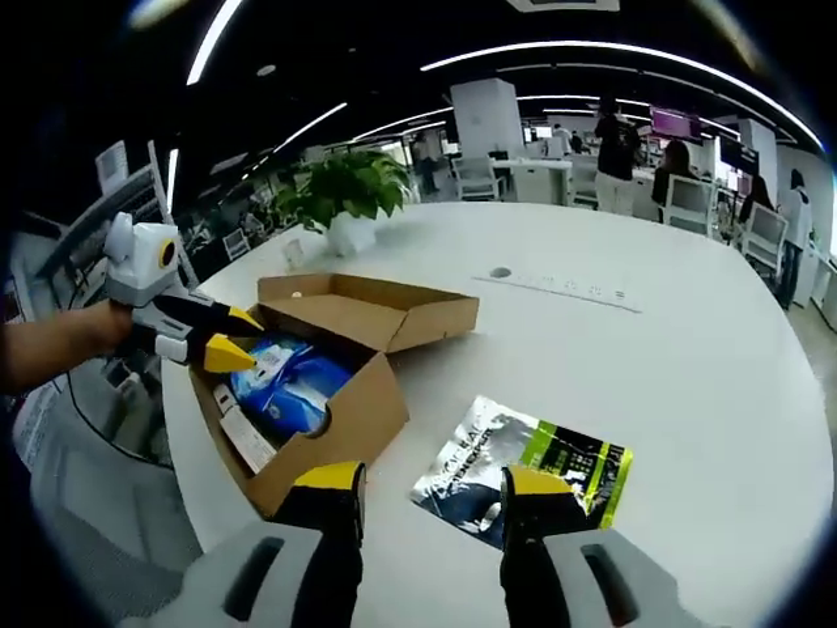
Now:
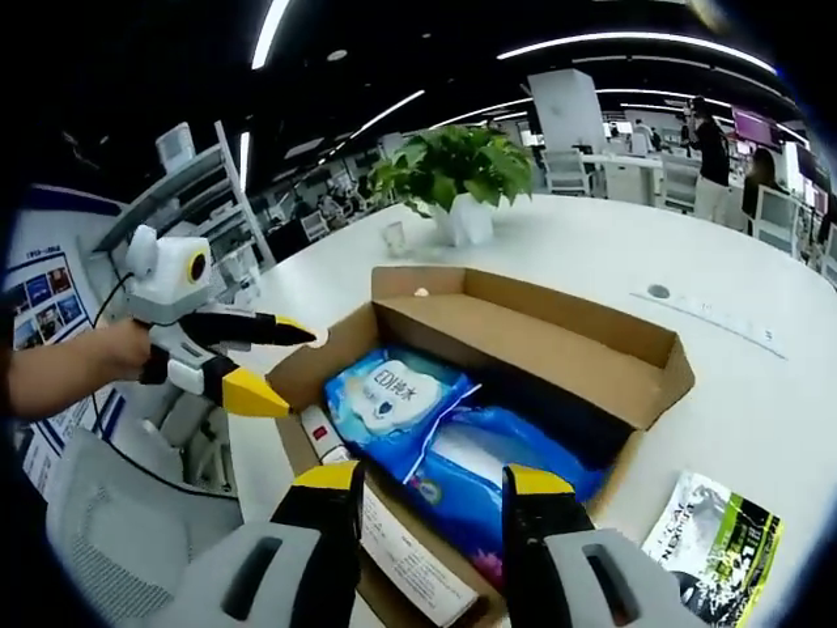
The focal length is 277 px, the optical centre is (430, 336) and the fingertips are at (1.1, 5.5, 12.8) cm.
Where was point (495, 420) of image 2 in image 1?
[312, 364]
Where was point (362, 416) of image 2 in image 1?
[249, 382]
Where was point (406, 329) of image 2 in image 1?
[277, 319]
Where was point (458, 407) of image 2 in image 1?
[296, 361]
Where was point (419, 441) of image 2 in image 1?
[273, 384]
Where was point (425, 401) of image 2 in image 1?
[282, 363]
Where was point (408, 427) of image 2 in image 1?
[271, 380]
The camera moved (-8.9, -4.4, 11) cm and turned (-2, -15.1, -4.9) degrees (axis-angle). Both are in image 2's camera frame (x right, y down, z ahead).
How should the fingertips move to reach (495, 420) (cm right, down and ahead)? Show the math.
Same point in image 1: (312, 364)
Lens distortion: too large to triangulate
Estimated depth ≈ 17.2 cm
Right of the camera ≈ 4.2 cm
Down from the camera ≈ 5.5 cm
Offset = (right, down, depth) - fingertips = (4.2, 5.5, 17.2) - (1.1, 5.5, 12.8) = (3.1, 0.0, 4.4) cm
Between the fingers? no
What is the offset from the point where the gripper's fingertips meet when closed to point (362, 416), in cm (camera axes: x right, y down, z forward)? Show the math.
Same point in image 1: (249, 382)
Lens distortion: large, but it has little effect on this depth
Corrected for the turn = (249, 382) rotated by (2, 15.1, 4.9) degrees = (338, 356)
Parallax in y = 356 - 416 = -60 px
Pixels from centre = 356 - 336 = 20 px
Depth = (focal length * move down - pixels from centre * move ahead) / parallax = (277 * (-4.4) - 20 * 11) / (-60) = (-1218.8 - 220) / (-60) = -1438.8 / (-60) = 24.0 cm
Right of the camera ≈ -6.1 cm
Down from the camera ≈ 7.3 cm
Offset = (right, down, depth) - fingertips = (-6.1, 7.3, 24.0) - (1.1, 5.5, 12.8) = (-7.2, 1.8, 11.2) cm
Between the fingers? no
